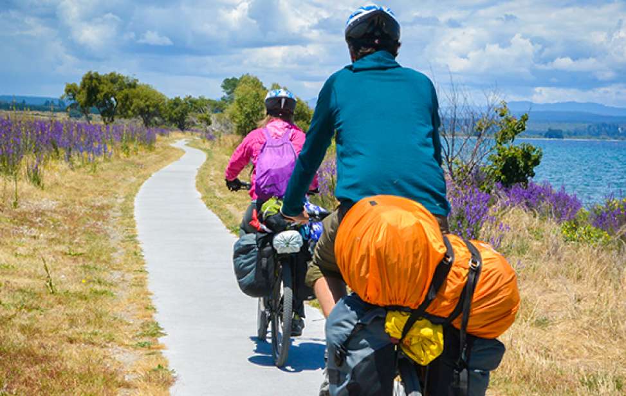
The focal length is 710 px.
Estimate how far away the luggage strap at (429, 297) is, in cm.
263.3
